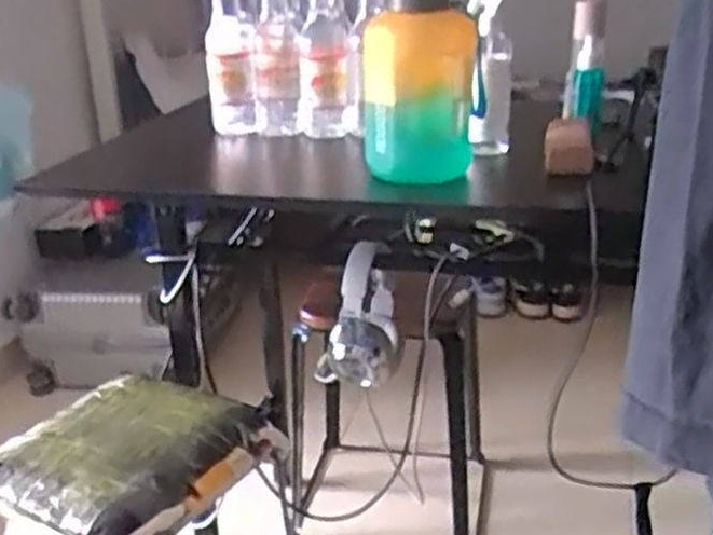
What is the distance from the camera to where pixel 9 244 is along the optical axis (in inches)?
77.60

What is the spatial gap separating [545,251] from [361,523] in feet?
2.35

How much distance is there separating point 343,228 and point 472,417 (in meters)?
0.58

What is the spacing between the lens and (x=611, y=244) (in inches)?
40.11

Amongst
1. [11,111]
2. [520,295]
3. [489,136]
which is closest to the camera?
[489,136]

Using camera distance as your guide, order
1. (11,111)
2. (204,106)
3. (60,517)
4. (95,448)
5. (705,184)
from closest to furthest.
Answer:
(705,184), (60,517), (95,448), (204,106), (11,111)

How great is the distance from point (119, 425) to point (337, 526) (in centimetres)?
62.3

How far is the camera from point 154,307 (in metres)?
1.98

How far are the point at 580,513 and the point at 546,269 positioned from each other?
0.65m

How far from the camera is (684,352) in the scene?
334mm

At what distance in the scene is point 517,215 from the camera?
0.94m

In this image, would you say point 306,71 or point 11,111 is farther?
point 11,111

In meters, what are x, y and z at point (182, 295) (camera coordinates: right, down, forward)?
(-0.245, 0.040, 1.207)

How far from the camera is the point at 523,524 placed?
5.171 feet

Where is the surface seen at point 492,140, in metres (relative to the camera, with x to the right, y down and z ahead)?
(0.168, -0.156, 1.086)

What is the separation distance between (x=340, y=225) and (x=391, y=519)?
61.0cm

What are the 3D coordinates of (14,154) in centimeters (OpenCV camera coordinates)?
(-75.5, -24.7, 190.7)

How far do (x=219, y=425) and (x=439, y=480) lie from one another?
74.6 centimetres

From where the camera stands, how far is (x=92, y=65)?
7.713ft

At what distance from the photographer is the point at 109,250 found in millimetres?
2175

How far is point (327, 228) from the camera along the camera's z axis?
4.064 ft

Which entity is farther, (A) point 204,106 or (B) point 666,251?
(A) point 204,106

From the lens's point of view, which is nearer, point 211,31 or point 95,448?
point 95,448
